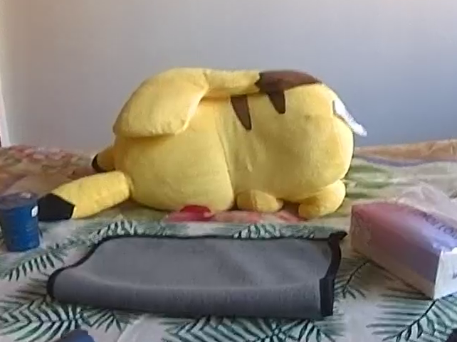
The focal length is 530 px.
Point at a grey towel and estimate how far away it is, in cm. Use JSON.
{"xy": [185, 277], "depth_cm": 54.6}
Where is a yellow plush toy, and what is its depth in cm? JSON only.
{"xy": [217, 139], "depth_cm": 79.2}
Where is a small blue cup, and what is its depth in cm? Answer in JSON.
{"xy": [15, 210], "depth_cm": 61.8}
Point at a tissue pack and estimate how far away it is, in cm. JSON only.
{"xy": [426, 239], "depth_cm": 50.9}
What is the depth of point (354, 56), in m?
1.702
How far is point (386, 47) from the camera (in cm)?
167.4
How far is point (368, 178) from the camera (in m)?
0.922
